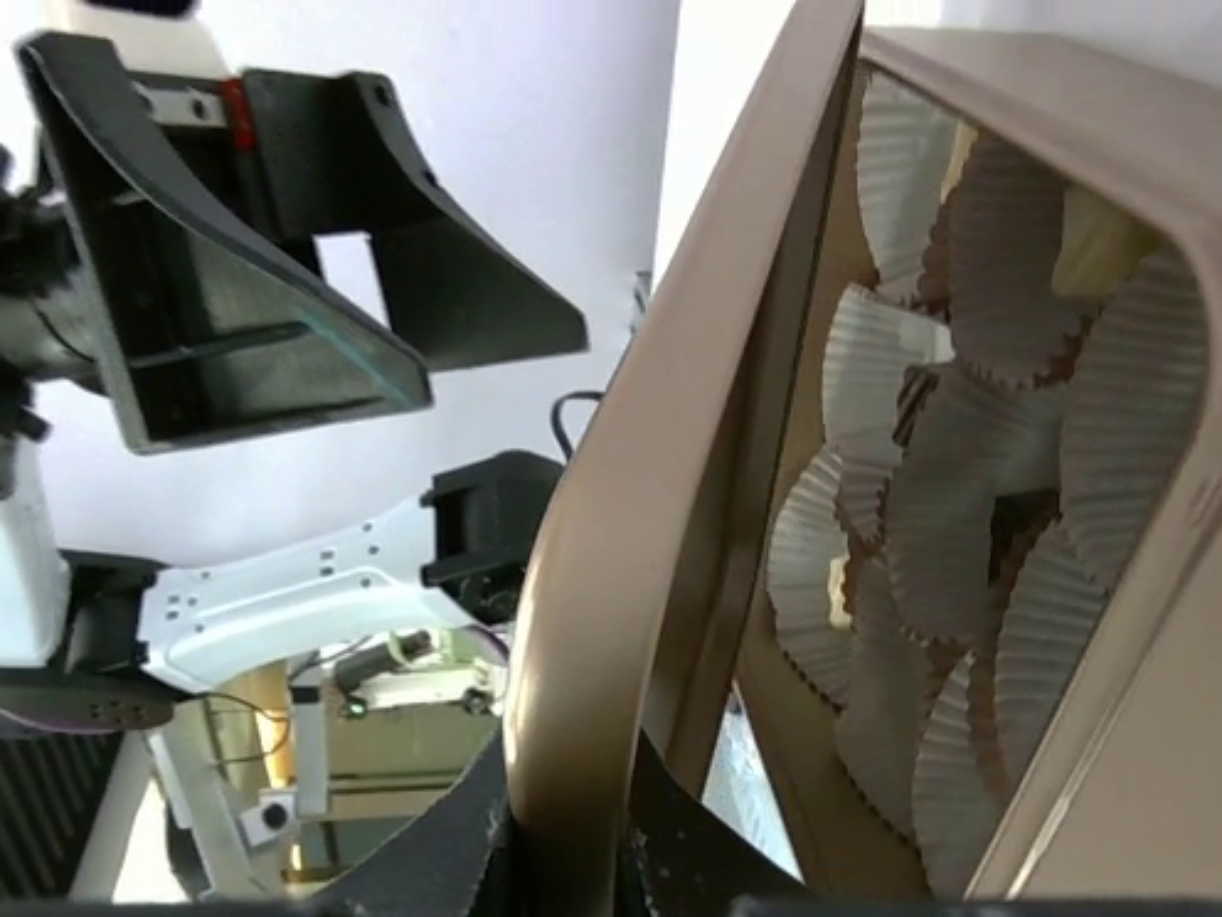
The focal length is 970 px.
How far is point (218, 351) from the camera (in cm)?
24.7
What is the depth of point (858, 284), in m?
0.288
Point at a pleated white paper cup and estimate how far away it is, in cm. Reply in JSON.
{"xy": [809, 541], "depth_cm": 33.7}
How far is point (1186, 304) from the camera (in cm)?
16.2
